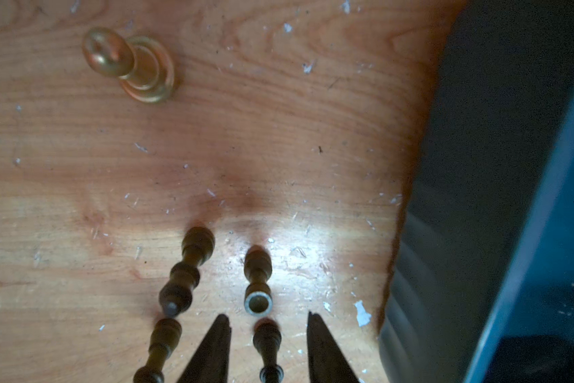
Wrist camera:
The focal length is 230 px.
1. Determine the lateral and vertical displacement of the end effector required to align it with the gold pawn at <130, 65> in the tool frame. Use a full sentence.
To aim the arm at the gold pawn at <130, 65>, jog it 0.045 metres to the left and 0.090 metres up.
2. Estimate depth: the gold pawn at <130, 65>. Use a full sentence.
In this image, the depth of the gold pawn at <130, 65> is roughly 0.077 metres.
